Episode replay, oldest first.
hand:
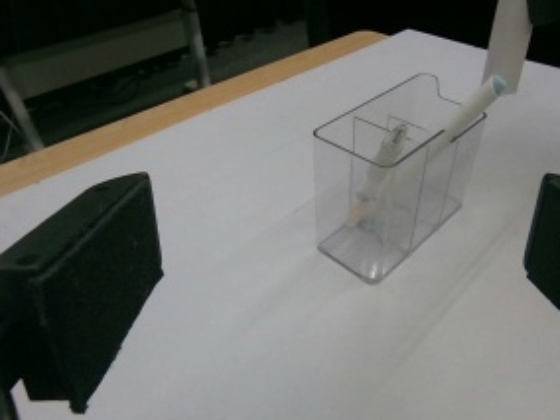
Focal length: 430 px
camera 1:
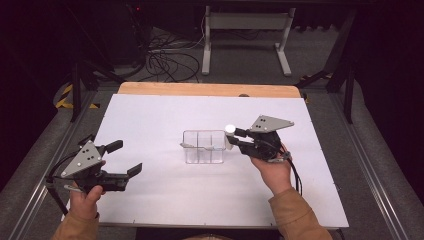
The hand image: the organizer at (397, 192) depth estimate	25.4 cm
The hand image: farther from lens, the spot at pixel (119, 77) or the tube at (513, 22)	the spot at pixel (119, 77)
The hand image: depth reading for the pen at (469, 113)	27.1 cm
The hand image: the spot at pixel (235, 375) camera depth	26.0 cm
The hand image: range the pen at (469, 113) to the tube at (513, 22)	6.1 cm
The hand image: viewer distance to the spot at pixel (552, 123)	45.0 cm
